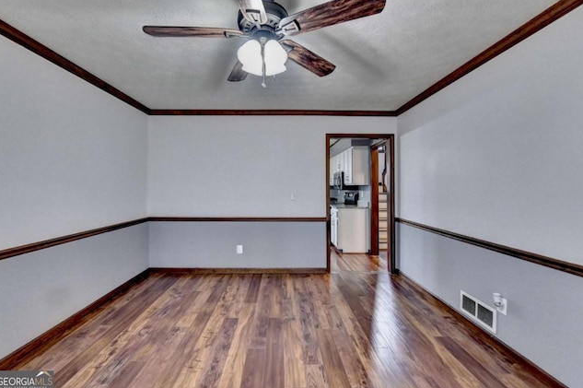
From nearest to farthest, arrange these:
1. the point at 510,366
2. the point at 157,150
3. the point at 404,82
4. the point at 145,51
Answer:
the point at 510,366 → the point at 145,51 → the point at 404,82 → the point at 157,150

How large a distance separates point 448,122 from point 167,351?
3.29 metres

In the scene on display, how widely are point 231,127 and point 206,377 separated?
3058 millimetres

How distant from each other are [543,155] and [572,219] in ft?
1.45

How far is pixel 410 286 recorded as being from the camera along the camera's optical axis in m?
3.43

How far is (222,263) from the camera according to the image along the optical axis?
12.8 feet

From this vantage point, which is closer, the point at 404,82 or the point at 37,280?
the point at 37,280

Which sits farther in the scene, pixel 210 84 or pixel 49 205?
pixel 210 84

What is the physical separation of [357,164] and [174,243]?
359 cm

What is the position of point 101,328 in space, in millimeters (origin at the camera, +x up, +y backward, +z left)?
(-1191, -2394, 1680)

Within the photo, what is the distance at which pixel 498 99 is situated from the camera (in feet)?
7.02

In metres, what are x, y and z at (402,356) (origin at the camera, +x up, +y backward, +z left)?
(-1.21, -2.02, -0.82)

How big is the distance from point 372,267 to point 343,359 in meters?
2.48

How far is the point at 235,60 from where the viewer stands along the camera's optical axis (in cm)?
241

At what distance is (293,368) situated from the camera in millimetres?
1877

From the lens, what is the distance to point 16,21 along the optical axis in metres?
1.84

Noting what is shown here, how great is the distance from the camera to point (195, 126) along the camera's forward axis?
3918 mm

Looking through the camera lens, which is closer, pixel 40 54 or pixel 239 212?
pixel 40 54

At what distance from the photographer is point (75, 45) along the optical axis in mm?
2163

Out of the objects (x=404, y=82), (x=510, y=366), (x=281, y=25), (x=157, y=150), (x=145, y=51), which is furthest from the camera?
(x=157, y=150)

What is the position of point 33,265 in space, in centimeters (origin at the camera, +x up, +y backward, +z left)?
(-55, -207, 198)

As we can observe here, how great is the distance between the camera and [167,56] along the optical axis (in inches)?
92.0

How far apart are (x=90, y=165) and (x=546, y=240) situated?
12.6 feet
